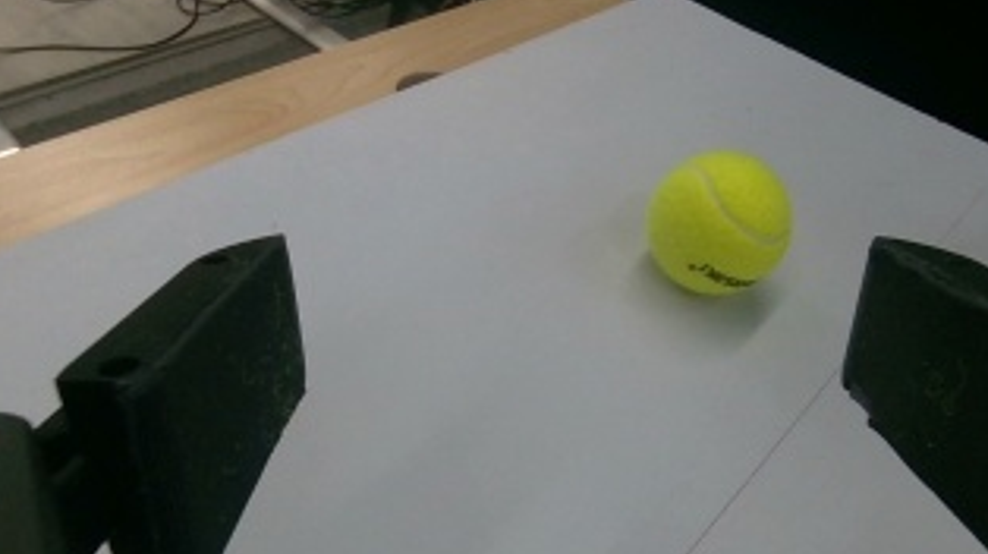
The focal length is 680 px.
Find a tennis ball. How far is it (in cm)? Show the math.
Position in the image: (718, 221)
Edges: (646, 223), (791, 223)
Size in the image = 791 - 646 = 145 px
True size ≈ 6.3 cm
Depth = focal length × true size / size in the image = 680 × 6.3 / 145 = 29.5 cm
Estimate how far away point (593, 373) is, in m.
0.293
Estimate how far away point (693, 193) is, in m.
0.295
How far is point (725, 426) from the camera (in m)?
0.282
